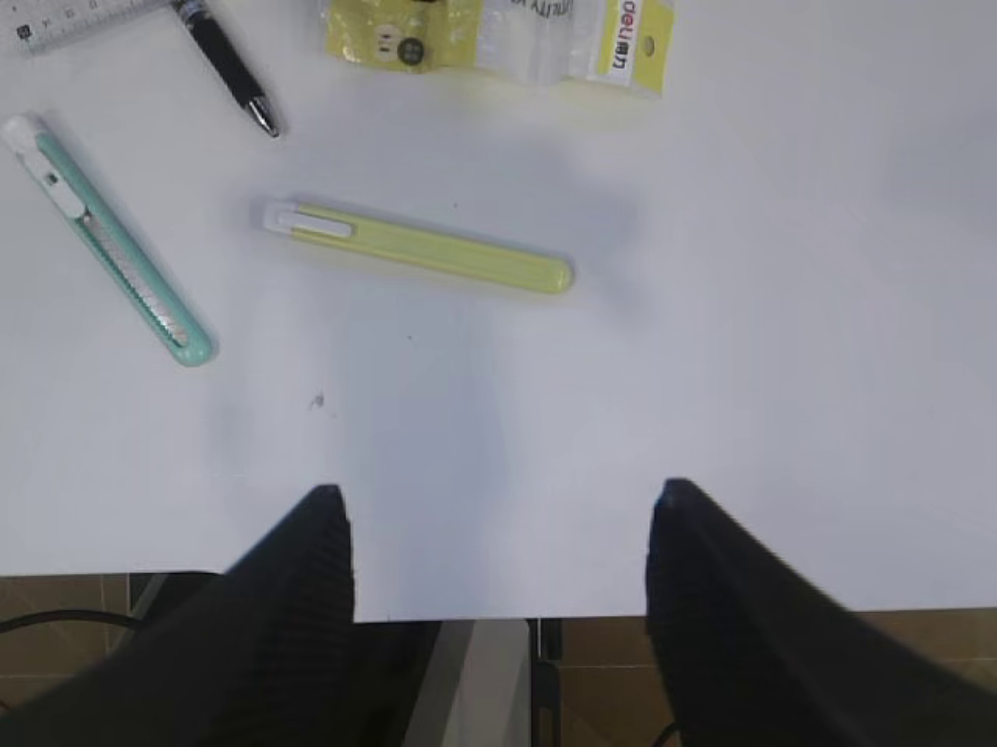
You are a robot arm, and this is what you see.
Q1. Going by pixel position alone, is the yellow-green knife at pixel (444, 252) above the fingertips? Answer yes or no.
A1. Yes

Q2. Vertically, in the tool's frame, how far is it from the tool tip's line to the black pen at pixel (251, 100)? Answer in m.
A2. up by 0.034

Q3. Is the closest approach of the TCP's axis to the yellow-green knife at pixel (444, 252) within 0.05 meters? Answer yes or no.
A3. Yes

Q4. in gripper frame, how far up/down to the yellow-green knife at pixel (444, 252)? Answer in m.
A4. down by 0.023

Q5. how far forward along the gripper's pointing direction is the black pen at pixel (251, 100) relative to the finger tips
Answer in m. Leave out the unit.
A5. 0.233

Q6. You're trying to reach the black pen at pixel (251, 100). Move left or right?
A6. left

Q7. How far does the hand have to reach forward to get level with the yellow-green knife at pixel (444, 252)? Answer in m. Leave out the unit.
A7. 0.202

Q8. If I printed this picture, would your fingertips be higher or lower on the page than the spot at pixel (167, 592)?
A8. Higher

